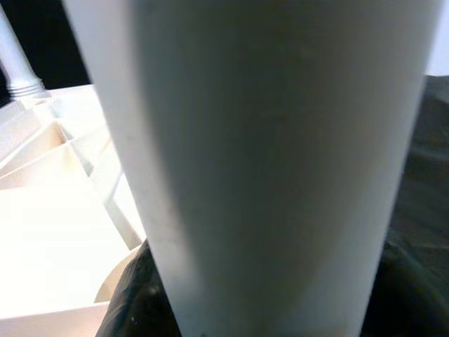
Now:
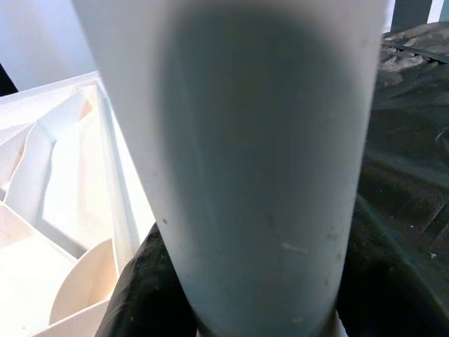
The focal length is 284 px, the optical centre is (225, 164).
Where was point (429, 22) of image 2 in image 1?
out of view
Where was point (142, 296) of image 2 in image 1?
on the gripper
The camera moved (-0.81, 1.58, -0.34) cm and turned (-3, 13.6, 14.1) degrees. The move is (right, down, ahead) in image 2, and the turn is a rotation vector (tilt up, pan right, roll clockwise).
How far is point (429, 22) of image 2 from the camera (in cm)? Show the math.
In image 1: out of view, so can't triangulate
Depth by eye ≈ 45.8 cm
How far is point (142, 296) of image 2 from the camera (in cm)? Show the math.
In image 1: it moves with the camera, so can't triangulate
Depth by eye ≈ 5.6 cm
